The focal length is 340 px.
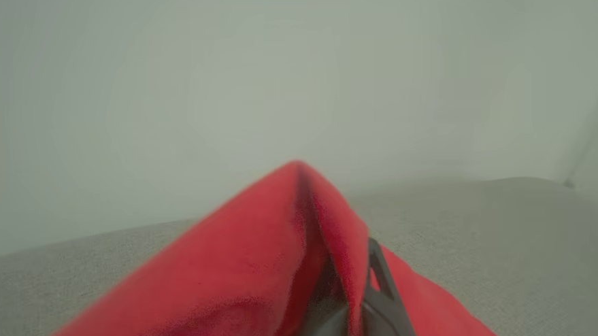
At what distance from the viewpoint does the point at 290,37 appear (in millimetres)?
431

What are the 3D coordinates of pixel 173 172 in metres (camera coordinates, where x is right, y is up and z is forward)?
(-0.155, -0.007, 0.442)

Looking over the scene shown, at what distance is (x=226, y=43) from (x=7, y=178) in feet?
0.880

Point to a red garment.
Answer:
(235, 315)

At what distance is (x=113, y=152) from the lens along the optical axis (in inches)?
16.18

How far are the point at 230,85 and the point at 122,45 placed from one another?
11.0 centimetres

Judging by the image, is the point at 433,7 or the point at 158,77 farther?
the point at 433,7

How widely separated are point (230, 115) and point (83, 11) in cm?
16.5

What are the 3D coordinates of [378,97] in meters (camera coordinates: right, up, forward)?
(0.121, 0.108, 0.522)

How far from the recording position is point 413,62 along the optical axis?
1.686 feet

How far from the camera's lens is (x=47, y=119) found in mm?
376

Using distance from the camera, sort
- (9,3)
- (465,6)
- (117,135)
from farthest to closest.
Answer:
(465,6), (117,135), (9,3)

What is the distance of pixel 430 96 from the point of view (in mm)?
557

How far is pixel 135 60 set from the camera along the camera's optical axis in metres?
0.384

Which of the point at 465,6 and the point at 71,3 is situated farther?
the point at 465,6

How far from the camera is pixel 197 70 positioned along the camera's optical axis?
1.337ft

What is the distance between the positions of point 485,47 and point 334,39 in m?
0.277

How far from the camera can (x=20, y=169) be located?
0.382 meters
